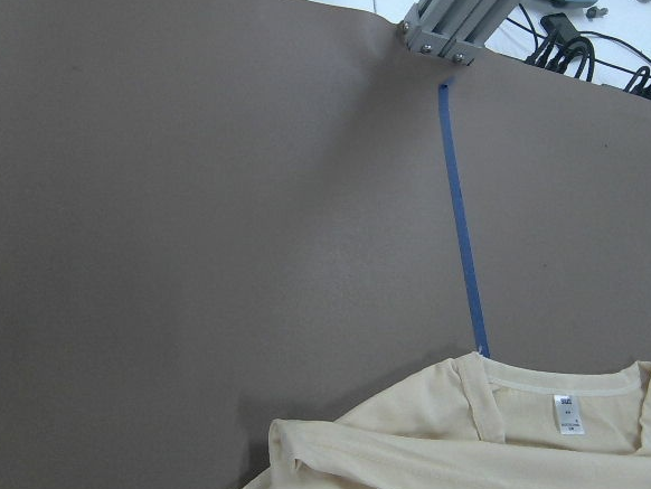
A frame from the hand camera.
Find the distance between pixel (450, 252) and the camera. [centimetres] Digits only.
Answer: 37.9
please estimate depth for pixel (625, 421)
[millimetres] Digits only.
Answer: 374
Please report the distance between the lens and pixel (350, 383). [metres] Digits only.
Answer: 0.312
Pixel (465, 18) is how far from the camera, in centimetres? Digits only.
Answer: 41.8
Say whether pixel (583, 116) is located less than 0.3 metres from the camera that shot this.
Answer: no
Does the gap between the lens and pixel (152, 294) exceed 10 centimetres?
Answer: yes
